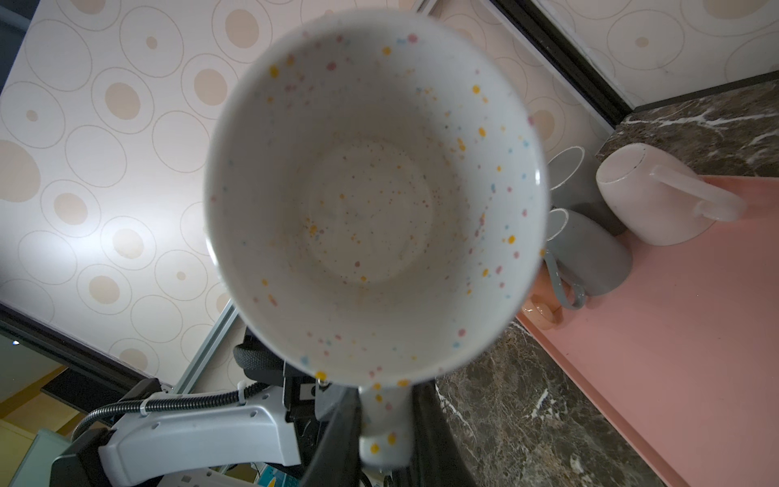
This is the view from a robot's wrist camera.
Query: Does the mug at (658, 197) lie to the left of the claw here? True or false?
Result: false
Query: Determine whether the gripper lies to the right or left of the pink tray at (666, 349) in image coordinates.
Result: left
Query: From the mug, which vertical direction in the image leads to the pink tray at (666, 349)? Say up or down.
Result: down
